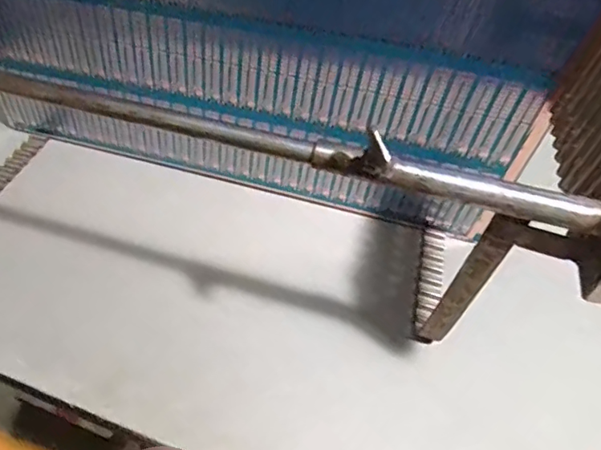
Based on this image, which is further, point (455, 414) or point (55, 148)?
point (55, 148)

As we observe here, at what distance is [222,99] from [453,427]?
12.01 inches

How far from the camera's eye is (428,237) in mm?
479

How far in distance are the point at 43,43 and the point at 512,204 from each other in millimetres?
406

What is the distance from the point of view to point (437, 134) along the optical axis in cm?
40.6

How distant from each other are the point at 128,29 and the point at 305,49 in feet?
0.477

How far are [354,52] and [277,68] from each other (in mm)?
59

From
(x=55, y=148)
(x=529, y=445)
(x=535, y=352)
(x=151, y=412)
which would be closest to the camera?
(x=151, y=412)

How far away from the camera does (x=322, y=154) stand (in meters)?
0.255

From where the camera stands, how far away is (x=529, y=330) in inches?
18.12

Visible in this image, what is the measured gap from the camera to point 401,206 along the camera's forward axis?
47.2cm

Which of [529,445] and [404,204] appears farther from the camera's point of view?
[404,204]

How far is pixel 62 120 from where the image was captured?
0.491 meters

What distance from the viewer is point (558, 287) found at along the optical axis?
0.477m

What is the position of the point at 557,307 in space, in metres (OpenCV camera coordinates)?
(0.212, 0.067, 0.471)

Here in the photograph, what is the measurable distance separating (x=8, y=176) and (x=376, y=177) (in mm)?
392

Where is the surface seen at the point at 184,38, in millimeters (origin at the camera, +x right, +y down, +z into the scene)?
(-94, -152, 388)

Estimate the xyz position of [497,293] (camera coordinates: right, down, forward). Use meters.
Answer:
(0.170, 0.058, 0.483)

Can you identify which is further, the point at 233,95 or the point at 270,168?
the point at 270,168

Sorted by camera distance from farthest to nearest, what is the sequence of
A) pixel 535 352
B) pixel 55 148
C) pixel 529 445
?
pixel 55 148 → pixel 535 352 → pixel 529 445

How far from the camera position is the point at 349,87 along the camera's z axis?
39.4 cm

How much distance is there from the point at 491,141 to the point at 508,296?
15.2 cm

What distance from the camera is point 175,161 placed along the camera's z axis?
489 millimetres
